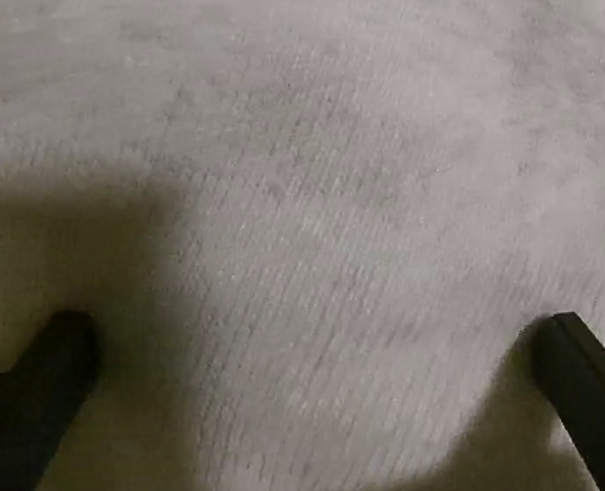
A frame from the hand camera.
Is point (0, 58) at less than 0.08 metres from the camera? No.
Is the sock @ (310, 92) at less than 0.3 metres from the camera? Yes.
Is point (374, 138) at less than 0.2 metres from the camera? Yes.
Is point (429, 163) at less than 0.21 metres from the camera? Yes.
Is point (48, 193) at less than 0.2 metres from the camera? Yes.
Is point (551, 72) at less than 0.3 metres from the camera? Yes.
